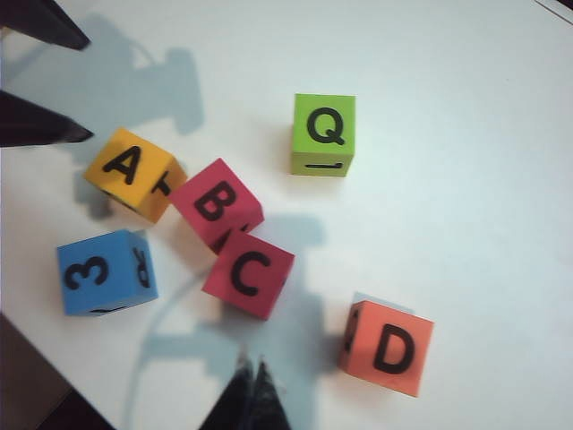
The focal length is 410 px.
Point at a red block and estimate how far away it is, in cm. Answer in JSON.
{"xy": [247, 277], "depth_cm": 29.1}
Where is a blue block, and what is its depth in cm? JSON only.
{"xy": [106, 270], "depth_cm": 28.9}
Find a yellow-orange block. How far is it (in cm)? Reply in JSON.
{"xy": [132, 169], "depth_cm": 31.0}
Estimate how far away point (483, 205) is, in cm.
35.9
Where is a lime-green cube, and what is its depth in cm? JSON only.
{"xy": [323, 130], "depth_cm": 32.3}
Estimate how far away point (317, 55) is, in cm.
39.8
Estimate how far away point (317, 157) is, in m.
0.33
